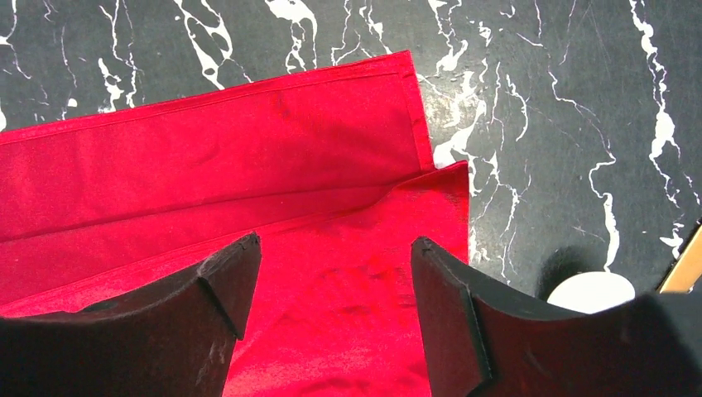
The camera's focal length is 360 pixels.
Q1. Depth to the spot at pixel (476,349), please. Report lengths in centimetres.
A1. 7.5 cm

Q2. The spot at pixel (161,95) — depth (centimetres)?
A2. 23.2 cm

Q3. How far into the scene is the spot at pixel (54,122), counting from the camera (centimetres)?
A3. 23.9 cm

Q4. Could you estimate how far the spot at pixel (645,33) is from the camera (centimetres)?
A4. 20.8 cm

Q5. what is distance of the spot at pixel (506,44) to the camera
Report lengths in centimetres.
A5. 21.4 cm

